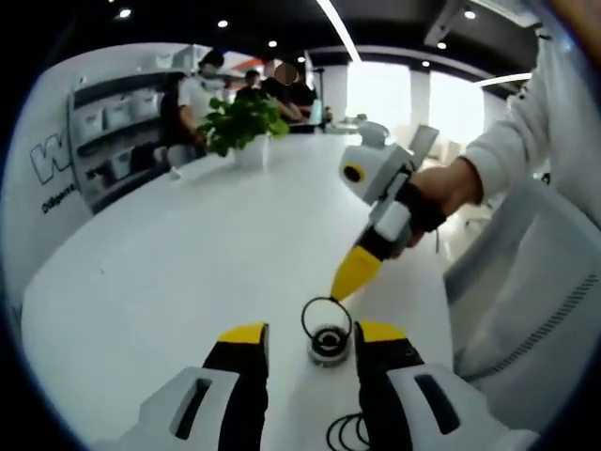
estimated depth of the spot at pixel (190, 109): 107.7 cm
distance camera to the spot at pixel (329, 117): 391.5 cm
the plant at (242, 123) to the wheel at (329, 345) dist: 69.7 cm
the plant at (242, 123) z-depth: 60.2 cm
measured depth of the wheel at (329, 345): 15.6 cm
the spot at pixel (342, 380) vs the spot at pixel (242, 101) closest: the spot at pixel (342, 380)
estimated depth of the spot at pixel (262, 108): 60.7 cm
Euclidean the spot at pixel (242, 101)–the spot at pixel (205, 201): 40.4 cm
